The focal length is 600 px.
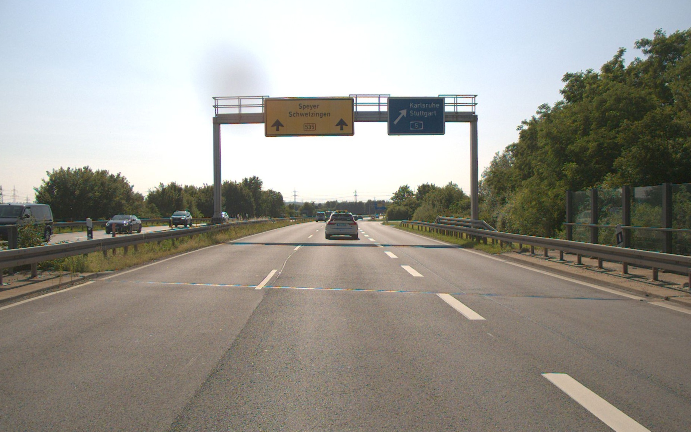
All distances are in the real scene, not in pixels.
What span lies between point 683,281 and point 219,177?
89.9 feet

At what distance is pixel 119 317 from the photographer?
8583 mm

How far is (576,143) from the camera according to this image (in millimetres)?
35001

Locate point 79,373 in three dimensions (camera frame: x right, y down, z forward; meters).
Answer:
(-2.50, 1.40, 5.67)

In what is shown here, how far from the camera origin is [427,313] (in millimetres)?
9272

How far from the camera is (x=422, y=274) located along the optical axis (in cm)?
1506

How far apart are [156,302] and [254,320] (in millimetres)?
2412

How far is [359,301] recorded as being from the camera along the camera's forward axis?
34.3 feet

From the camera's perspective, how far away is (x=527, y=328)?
7940 mm

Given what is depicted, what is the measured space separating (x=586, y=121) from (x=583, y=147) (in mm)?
2908

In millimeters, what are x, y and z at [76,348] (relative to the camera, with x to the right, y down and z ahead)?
(-2980, 1401, 6695)

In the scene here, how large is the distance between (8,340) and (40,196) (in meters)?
53.4

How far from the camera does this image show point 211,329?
7.91 m

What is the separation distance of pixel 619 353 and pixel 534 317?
2.15 metres

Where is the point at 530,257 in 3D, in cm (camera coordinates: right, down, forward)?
(603, 127, 1966)

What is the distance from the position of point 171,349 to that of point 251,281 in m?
6.59

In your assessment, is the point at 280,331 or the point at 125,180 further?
the point at 125,180

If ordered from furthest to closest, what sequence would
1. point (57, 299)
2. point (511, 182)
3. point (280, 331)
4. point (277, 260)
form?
point (511, 182) > point (277, 260) > point (57, 299) > point (280, 331)

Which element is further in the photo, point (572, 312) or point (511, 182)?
point (511, 182)

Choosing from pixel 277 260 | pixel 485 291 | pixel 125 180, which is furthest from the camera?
pixel 125 180

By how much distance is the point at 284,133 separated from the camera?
35.2 metres

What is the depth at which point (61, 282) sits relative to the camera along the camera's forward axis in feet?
39.7

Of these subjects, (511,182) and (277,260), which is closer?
(277,260)
